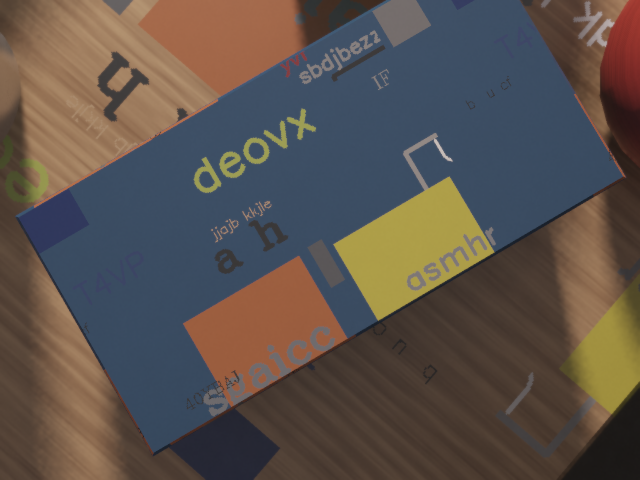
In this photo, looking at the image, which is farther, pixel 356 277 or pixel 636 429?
pixel 636 429

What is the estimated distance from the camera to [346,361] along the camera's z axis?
27.3 cm

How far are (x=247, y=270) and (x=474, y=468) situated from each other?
0.121 m

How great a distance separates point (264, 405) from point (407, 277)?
9.5 centimetres

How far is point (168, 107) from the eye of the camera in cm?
27.6

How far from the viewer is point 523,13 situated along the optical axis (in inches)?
7.92

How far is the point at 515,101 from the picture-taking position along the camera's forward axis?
200mm

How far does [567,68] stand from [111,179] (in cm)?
15.9

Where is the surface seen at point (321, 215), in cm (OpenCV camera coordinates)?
(0.0, -0.6, 20.0)

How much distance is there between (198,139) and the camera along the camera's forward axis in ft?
0.657

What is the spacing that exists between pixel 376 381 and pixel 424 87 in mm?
111

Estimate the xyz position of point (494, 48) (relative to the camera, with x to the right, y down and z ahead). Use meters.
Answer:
(0.043, -0.047, 0.201)

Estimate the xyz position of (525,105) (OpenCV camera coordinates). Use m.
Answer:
(0.050, -0.033, 0.200)

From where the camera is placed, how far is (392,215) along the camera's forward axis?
0.199 meters

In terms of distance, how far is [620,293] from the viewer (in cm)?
27.3

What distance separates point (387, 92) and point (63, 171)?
5.01 inches

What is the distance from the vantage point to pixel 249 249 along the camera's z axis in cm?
19.9

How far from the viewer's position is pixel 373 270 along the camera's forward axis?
199 millimetres

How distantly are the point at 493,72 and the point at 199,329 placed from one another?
95mm

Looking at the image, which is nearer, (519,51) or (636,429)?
(519,51)
